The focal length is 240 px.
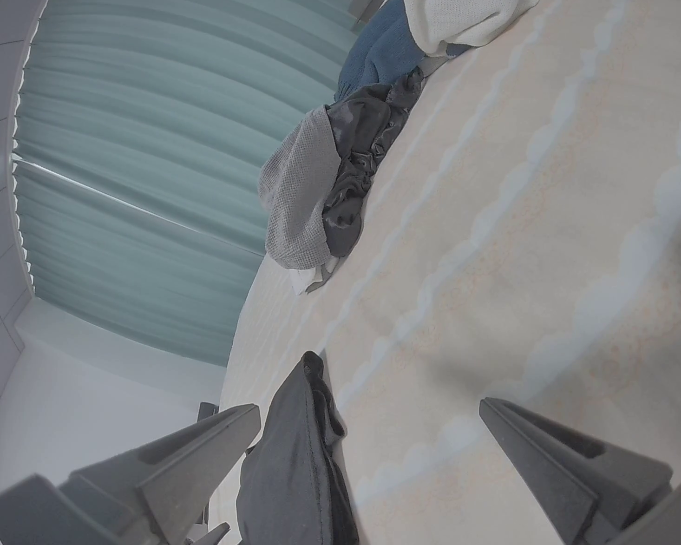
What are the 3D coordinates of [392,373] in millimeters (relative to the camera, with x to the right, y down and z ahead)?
(34, 66, 147)

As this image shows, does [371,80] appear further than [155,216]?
No

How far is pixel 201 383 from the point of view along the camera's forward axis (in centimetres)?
224.8

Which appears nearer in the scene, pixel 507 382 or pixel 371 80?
pixel 507 382

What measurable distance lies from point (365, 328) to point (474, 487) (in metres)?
0.14

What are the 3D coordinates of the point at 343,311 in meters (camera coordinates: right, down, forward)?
(0.003, 0.039, 0.241)

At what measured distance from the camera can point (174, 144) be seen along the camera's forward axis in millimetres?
1231

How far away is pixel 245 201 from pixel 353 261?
4.875 feet

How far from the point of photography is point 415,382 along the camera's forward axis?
5.04 inches

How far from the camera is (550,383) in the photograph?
65 millimetres

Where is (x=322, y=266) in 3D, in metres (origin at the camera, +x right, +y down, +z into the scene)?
(-0.022, -0.008, 0.301)

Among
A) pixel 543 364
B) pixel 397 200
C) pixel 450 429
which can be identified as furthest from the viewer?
pixel 397 200

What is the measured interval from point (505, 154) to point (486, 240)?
0.201 feet

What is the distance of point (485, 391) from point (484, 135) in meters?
0.17

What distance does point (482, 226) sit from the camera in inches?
4.86

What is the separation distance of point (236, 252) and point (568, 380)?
6.210 feet

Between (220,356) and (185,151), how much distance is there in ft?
6.59

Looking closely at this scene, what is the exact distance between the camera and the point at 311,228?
0.887 ft

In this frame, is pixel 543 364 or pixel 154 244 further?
pixel 154 244

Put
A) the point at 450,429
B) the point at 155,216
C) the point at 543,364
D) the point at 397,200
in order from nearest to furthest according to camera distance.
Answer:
the point at 543,364 → the point at 450,429 → the point at 397,200 → the point at 155,216

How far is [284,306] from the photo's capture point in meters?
0.48

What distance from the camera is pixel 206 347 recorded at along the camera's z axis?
2.29 metres

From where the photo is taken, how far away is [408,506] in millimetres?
92
